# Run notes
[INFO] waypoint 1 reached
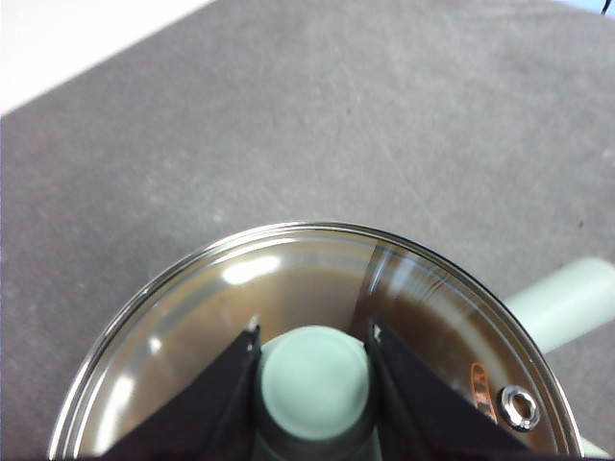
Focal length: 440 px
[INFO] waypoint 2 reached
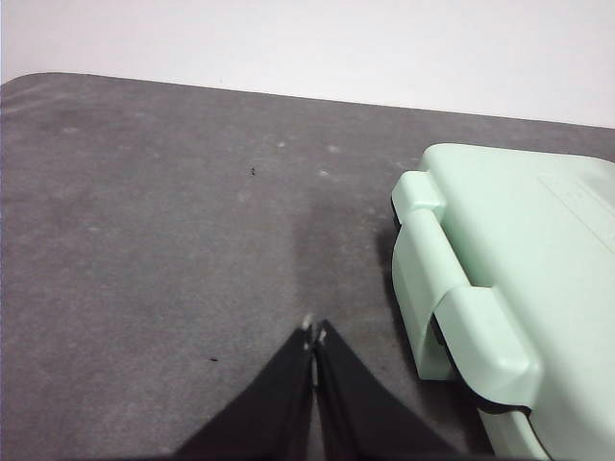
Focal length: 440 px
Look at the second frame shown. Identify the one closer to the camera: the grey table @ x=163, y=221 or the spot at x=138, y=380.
the spot at x=138, y=380

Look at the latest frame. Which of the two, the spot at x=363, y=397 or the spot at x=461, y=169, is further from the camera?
the spot at x=461, y=169

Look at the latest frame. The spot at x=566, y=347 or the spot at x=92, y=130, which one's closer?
the spot at x=566, y=347

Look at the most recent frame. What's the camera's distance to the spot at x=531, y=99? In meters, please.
0.703 m

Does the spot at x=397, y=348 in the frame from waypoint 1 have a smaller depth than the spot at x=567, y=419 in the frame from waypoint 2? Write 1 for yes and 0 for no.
1

